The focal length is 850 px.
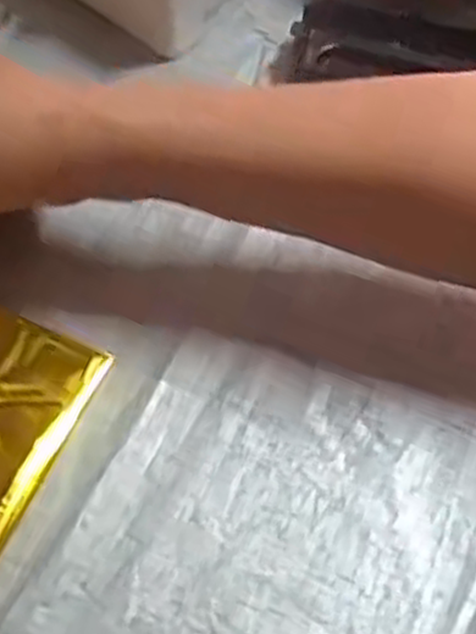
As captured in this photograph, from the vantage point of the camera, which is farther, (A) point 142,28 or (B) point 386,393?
(A) point 142,28

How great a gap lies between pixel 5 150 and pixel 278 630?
0.665 ft

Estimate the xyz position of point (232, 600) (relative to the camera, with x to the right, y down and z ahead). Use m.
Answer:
(-0.002, 0.107, 0.329)

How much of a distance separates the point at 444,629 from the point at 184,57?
30.0cm

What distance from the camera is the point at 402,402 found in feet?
1.193

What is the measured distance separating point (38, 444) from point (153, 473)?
49 mm

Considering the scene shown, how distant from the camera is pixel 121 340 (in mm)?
375

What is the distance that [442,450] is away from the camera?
353 mm

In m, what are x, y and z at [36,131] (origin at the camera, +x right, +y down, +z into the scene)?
(-0.071, -0.066, 0.299)

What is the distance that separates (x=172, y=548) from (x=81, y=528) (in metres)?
0.037

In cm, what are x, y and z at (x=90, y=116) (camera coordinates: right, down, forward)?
(-5.1, -7.0, 29.5)

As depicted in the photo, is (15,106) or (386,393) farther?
(386,393)

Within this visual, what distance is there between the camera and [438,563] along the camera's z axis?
1.095 feet

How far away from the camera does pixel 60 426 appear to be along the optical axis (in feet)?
1.179

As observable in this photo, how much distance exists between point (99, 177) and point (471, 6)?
264 millimetres

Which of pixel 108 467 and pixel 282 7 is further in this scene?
pixel 282 7

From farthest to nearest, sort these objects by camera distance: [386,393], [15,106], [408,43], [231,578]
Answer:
[408,43], [386,393], [231,578], [15,106]

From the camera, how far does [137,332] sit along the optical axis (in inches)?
14.89

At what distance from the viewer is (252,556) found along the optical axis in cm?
33.5

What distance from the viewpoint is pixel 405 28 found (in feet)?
1.414

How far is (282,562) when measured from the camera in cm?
33.4

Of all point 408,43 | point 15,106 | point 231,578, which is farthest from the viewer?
point 408,43

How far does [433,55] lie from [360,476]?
0.222m
